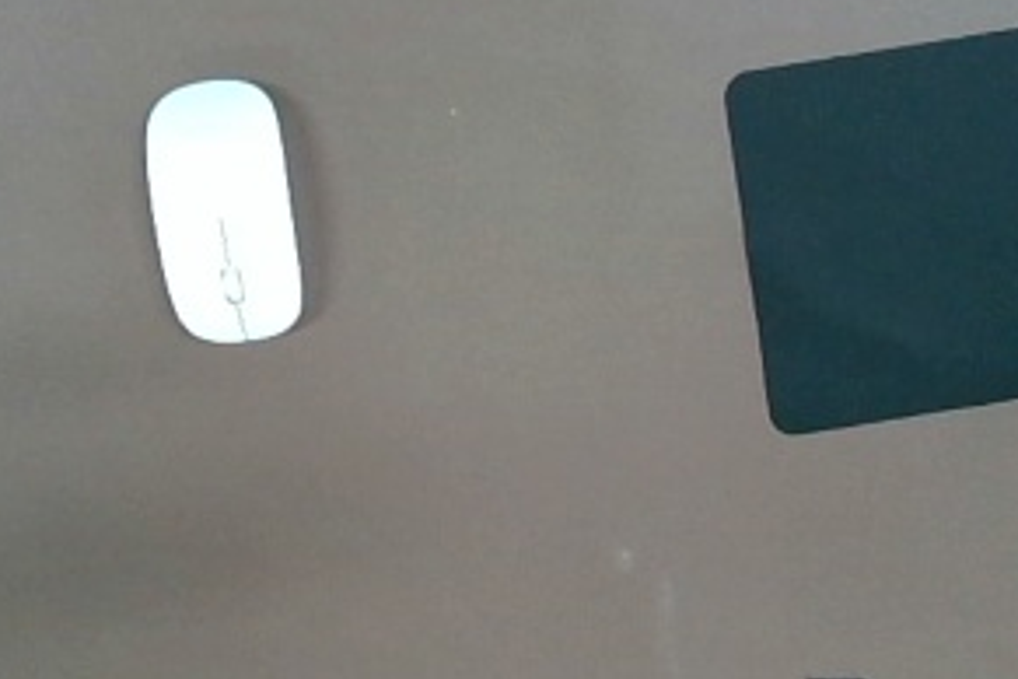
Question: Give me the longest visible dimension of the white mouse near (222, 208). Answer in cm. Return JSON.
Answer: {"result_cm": 11.3}

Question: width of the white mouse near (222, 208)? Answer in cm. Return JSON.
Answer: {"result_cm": 5.7}

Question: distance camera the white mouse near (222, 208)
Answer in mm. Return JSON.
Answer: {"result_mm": 576}

